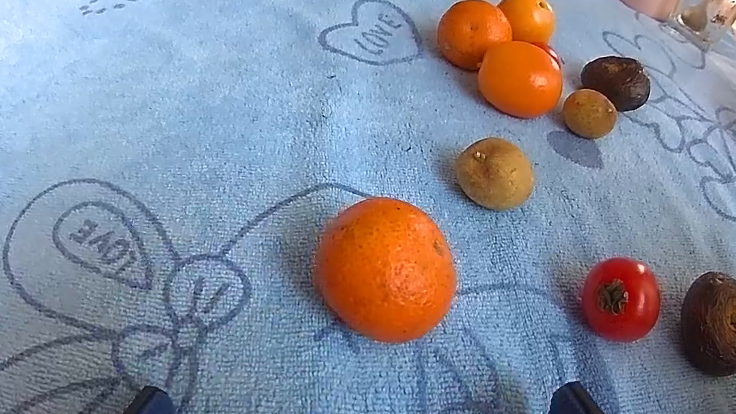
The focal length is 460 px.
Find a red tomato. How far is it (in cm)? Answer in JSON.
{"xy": [619, 298], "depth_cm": 12.4}
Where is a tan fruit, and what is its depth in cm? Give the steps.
Pixel: (493, 169)
Edges: (472, 145), (519, 204)
Size in pixels = sqrt((519 - 472)^2 + (204 - 145)^2) = 75 px
Real size: about 2.7 cm
Distance from the camera = focal length * real size / size in pixels = 460 * 2.7 / 75 = 16.6 cm
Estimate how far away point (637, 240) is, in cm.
16.7
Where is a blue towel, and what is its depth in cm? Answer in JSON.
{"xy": [76, 200], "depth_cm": 14.9}
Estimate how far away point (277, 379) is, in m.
0.12
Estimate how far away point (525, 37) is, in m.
0.22
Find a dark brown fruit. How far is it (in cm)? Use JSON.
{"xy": [723, 318], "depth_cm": 12.5}
